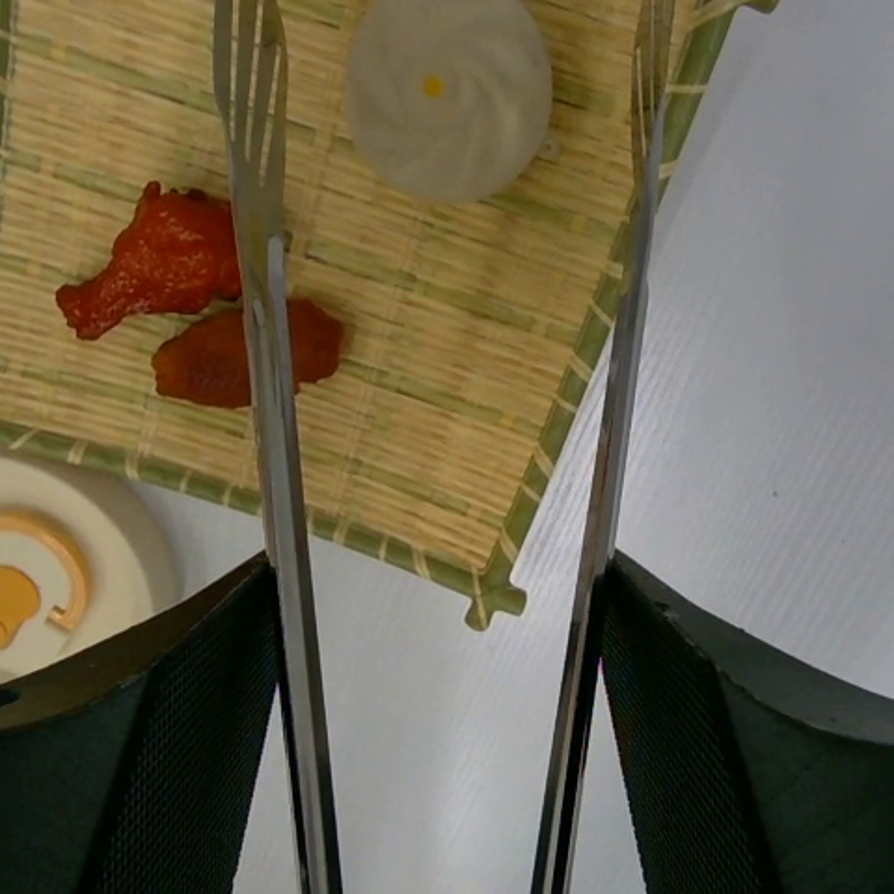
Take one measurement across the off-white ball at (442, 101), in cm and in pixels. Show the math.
Physical span ≈ 5.6 cm
Edge pixels: (347, 101), (550, 101)
Span in the image = 550 - 347 = 203 px
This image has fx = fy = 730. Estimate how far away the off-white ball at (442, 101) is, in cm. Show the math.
Distance from the camera = focal length · physical span / span in the image = 730 · 5.6 / 203 = 20.1 cm
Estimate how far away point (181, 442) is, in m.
0.263
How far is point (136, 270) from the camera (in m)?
0.221
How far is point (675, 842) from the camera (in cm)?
9.2
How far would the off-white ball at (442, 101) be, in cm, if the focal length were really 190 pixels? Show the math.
Distance from the camera = focal length · physical span / span in the image = 190 · 5.6 / 203 = 5.2 cm
